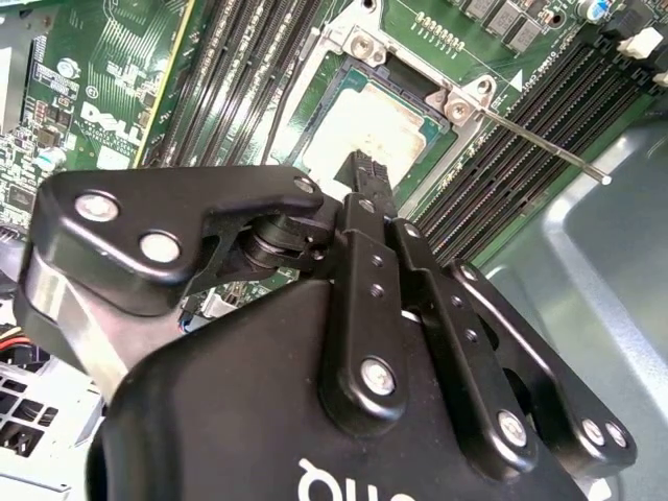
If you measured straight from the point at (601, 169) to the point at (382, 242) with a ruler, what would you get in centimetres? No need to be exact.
13 centimetres

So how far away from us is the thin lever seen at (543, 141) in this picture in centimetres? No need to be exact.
18 centimetres

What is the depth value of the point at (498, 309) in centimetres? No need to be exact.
12 centimetres

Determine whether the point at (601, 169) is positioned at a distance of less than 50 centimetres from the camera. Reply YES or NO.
YES

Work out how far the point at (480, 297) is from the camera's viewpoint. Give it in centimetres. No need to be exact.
12 centimetres

